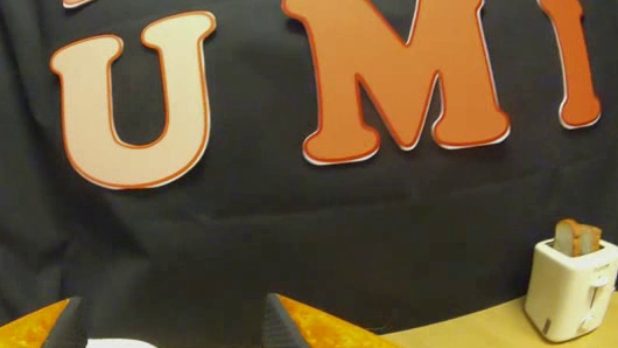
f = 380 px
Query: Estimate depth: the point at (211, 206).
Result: 57.1 centimetres
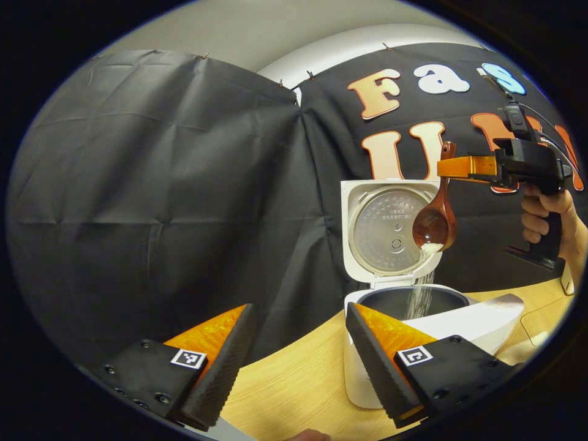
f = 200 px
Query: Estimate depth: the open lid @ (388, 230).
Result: 37.8 centimetres
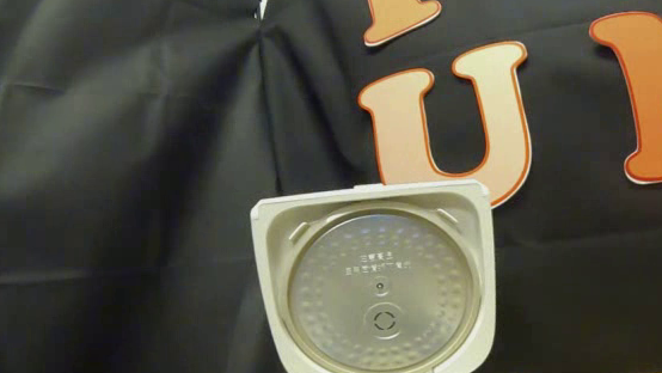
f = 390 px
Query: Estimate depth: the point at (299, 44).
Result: 94.1 centimetres
